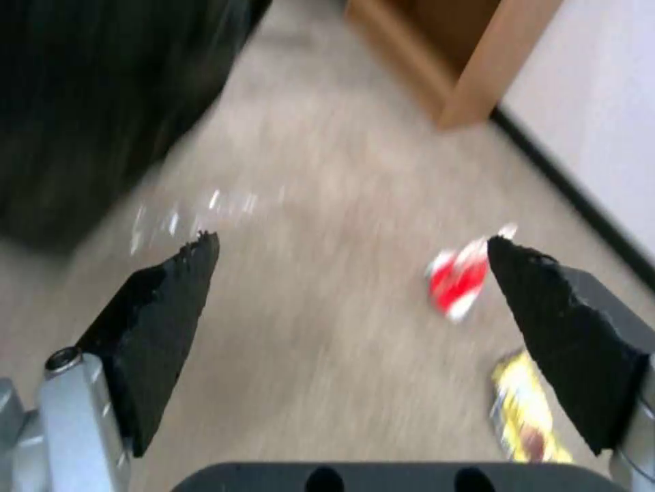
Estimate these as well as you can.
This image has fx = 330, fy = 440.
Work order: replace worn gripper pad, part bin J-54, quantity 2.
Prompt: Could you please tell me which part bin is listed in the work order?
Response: Bin J-54.

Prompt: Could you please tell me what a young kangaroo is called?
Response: A young kangaroo is called a joey.

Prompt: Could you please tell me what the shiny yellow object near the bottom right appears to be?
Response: It appears to be a crinkled, shiny wrapper or packet.

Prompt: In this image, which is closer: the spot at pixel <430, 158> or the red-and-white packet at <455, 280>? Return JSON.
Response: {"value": "red-and-white packet at <455, 280>"}

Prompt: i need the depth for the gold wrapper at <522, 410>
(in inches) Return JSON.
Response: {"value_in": 17.4}

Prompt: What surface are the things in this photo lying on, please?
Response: They are lying on a beige, carpet-like floor.

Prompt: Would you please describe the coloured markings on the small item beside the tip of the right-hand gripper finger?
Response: It has patches of bright red and white.

